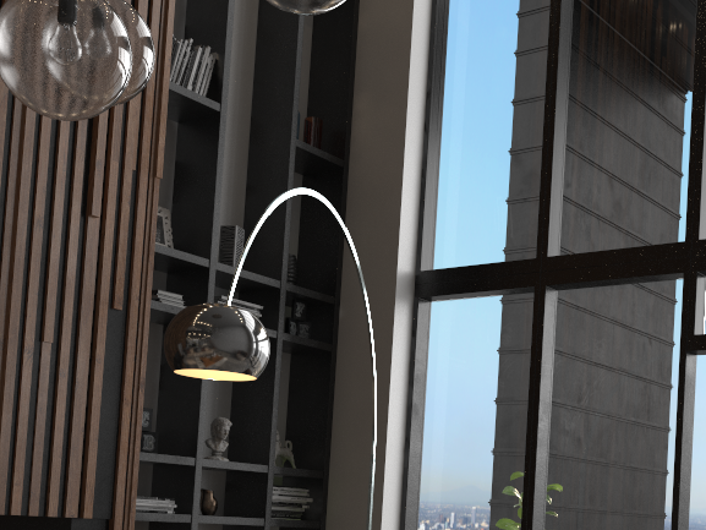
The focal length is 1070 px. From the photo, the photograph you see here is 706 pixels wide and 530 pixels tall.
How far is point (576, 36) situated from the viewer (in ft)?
19.9

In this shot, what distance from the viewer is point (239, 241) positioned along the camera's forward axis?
6042mm

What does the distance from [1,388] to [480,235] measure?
110 inches

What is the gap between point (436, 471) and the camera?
6022 millimetres

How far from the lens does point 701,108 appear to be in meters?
5.33

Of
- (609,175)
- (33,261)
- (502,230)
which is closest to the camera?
(33,261)

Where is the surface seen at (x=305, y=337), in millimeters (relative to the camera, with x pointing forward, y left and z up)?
(6316, 277, -420)

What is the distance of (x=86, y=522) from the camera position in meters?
4.81

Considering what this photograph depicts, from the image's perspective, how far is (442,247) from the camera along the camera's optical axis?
635cm

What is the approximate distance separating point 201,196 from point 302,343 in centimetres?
97

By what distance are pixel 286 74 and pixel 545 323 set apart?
2.06 meters

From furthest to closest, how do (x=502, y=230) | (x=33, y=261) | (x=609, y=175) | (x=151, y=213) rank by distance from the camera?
(x=502, y=230)
(x=609, y=175)
(x=151, y=213)
(x=33, y=261)

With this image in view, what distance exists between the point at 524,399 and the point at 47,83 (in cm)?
412

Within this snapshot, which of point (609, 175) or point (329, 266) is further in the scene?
point (329, 266)

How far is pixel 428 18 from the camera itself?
21.8 feet

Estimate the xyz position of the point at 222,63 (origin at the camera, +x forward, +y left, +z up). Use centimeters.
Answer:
(596, 66, 102)

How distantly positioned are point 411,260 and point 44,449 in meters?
2.45

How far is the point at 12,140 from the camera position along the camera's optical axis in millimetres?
4784

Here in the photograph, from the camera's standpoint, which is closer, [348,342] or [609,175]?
[609,175]

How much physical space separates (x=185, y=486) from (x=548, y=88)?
2.86 metres

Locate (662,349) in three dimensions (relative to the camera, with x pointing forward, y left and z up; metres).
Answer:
(5.27, -1.55, -0.41)

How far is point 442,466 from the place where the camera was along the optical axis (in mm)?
6002

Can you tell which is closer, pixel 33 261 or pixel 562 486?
pixel 33 261
